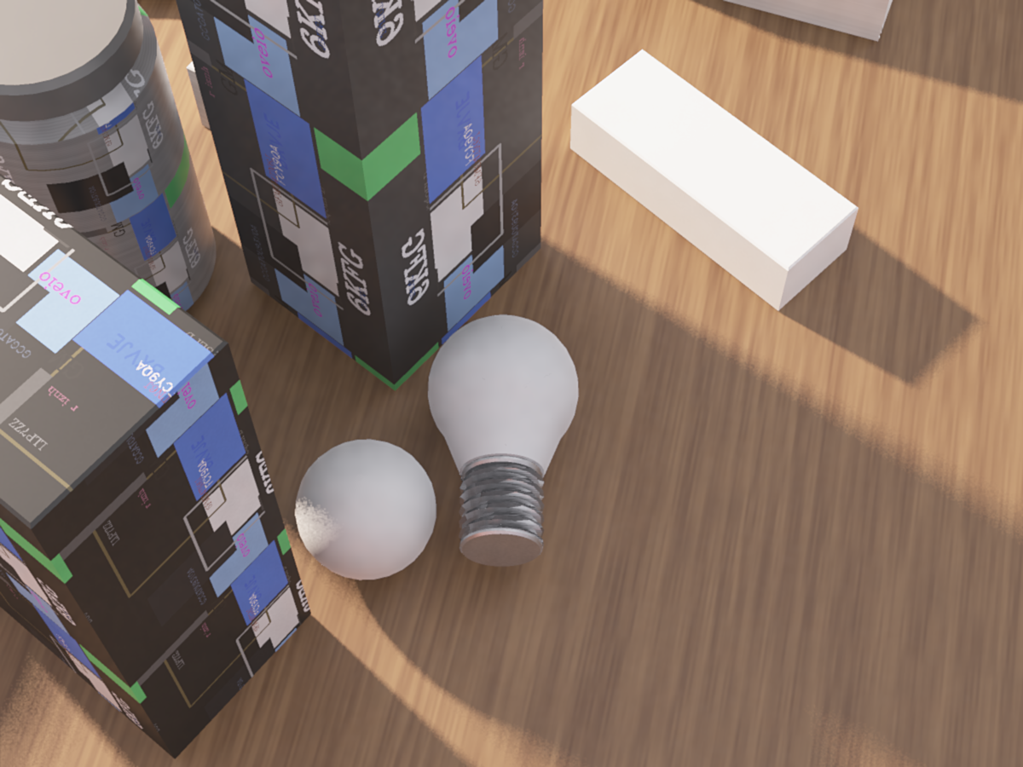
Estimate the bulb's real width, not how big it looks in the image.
3.8 cm.
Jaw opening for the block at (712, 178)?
4.3 cm.
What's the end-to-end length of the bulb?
7.6 cm.
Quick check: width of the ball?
4.1 cm.
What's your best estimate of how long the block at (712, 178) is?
10.3 cm.
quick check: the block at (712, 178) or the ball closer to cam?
The ball.
